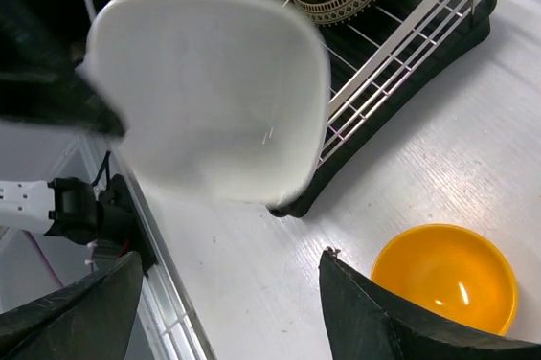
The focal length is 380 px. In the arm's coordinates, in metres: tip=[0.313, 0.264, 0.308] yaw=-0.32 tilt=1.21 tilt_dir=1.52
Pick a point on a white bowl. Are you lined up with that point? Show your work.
White bowl: at (214, 76)
Spot straight below the gripper: (406, 291)
Error right in the image ~ -0.002 m
Error up in the image ~ 0.080 m
Image right, in the arm's axes = (cos(yaw), sin(yaw)) = (cos(-0.32), sin(-0.32)) = (0.949, -0.315)
Image up, in the arm's axes = (-sin(yaw), cos(yaw)) = (0.315, 0.949)
Move = error right * image right + error up * image up = -0.002 * (0.949, -0.315) + 0.080 * (0.315, 0.949) = (0.023, 0.077) m
Target = tip + move = (0.313, 0.264) + (0.023, 0.077) = (0.336, 0.341) m
Distance to move = sqrt(0.023**2 + 0.077**2) = 0.080 m
Lined up (within 0.02 m)? 0.080 >= 0.02, so no
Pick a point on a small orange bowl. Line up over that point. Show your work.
Small orange bowl: at (441, 267)
Spot straight below the gripper: (406, 291)
Error right in the image ~ 0.038 m
Error up in the image ~ 0.020 m
Image right, in the arm's axes = (cos(yaw), sin(yaw)) = (cos(-0.32), sin(-0.32)) = (0.949, -0.315)
Image up, in the arm's axes = (-sin(yaw), cos(yaw)) = (0.315, 0.949)
Move = error right * image right + error up * image up = 0.038 * (0.949, -0.315) + 0.020 * (0.315, 0.949) = (0.042, 0.007) m
Target = tip + move = (0.313, 0.264) + (0.042, 0.007) = (0.355, 0.271) m
Distance to move = sqrt(0.042**2 + 0.007**2) = 0.043 m
Lined up before the move (within 0.02 m)? 0.043 >= 0.02, so no
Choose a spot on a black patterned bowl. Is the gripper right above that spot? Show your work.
Black patterned bowl: at (328, 6)
Spot straight below the gripper: (406, 291)
Error right in the image ~ -0.025 m
Error up in the image ~ 0.287 m
Image right, in the arm's axes = (cos(yaw), sin(yaw)) = (cos(-0.32), sin(-0.32)) = (0.949, -0.315)
Image up, in the arm's axes = (-sin(yaw), cos(yaw)) = (0.315, 0.949)
Move = error right * image right + error up * image up = -0.025 * (0.949, -0.315) + 0.287 * (0.315, 0.949) = (0.067, 0.280) m
Target = tip + move = (0.313, 0.264) + (0.067, 0.280) = (0.380, 0.544) m
Distance to move = sqrt(0.067**2 + 0.280**2) = 0.288 m
Lined up (within 0.02 m)? 0.288 >= 0.02, so no
